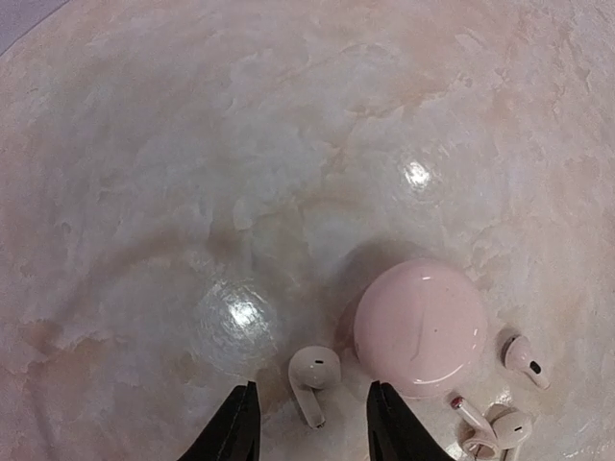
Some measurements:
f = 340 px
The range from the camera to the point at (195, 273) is 124 mm.
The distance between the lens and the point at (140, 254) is 124 mm.
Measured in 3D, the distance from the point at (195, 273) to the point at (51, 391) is 91 mm.
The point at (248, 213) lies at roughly 130 mm from the camera.
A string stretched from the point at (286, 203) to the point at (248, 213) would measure 15 mm.
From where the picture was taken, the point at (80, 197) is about 128 mm away.
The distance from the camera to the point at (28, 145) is 133 mm.
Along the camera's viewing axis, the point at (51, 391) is 108 mm out.
